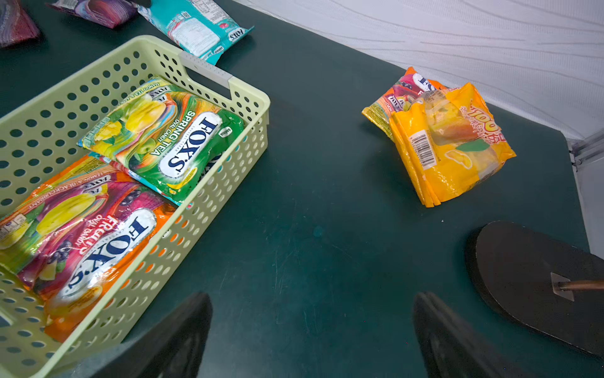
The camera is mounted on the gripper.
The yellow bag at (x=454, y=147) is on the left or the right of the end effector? right
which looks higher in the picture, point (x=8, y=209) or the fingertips point (x=8, y=209)
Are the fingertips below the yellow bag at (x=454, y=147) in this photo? yes
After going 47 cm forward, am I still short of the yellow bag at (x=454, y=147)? no
